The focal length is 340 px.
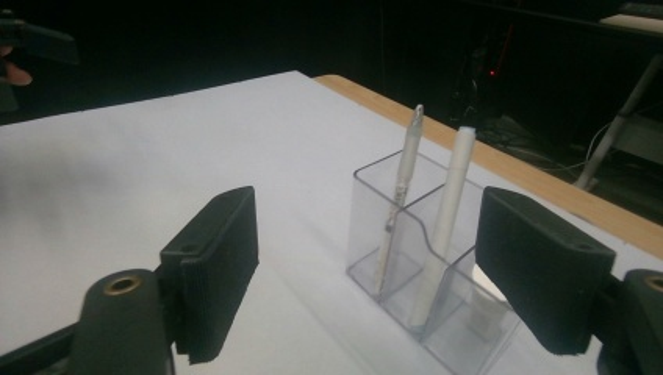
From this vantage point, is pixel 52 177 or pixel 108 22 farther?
pixel 108 22

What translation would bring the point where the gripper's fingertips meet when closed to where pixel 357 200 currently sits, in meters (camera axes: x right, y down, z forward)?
(0.009, 0.003, 0.125)

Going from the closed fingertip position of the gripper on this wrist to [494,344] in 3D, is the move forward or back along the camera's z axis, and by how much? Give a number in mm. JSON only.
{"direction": "forward", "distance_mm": 75}

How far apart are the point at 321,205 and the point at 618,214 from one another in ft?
1.165

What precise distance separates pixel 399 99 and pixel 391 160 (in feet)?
5.197

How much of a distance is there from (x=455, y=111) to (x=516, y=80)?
367 millimetres

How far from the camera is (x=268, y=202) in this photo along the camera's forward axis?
14.19 inches

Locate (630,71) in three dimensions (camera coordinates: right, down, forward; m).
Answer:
(1.189, -0.464, 1.343)

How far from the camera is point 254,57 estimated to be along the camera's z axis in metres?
1.190

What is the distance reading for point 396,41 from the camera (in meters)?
1.555

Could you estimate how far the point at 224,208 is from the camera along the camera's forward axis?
0.082 metres

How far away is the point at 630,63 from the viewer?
4.387 feet

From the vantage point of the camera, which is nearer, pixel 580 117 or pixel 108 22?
pixel 108 22

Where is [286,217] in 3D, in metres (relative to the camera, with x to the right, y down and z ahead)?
(-0.045, 0.031, 0.343)

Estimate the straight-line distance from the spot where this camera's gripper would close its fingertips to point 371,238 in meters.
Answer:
0.131

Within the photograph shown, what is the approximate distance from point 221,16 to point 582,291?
3.951 ft

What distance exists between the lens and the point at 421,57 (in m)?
1.580

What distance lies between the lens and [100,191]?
0.358 meters

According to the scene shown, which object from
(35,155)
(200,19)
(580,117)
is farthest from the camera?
(580,117)

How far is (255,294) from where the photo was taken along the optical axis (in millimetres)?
268

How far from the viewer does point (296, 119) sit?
52.5 cm

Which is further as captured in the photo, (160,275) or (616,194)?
(616,194)

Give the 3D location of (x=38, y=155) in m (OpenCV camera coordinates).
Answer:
(-0.352, -0.038, 0.404)

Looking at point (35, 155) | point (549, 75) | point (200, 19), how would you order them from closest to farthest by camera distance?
point (35, 155)
point (200, 19)
point (549, 75)

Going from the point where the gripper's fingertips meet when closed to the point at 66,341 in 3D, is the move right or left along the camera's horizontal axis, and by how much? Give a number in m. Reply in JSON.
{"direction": "left", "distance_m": 0.052}

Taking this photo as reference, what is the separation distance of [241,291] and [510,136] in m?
2.188

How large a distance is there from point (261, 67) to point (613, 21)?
110.1 cm
